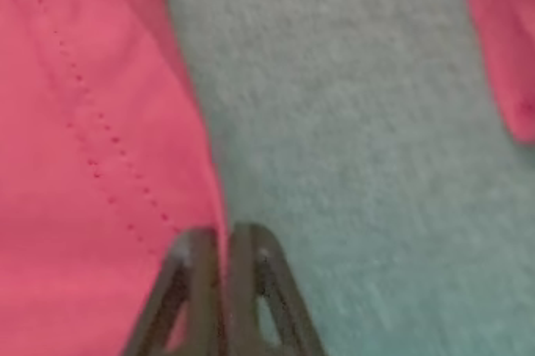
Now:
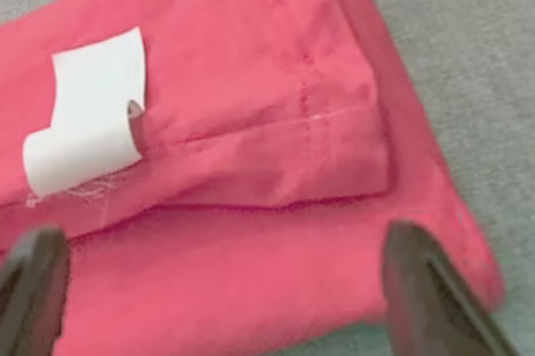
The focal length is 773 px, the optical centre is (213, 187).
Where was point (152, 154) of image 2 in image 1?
moved
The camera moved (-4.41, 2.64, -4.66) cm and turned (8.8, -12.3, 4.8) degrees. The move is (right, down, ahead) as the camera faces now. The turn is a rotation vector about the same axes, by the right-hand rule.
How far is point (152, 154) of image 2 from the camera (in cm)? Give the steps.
In image 1: it moved, so can't triangulate
Depth: about 17.0 cm
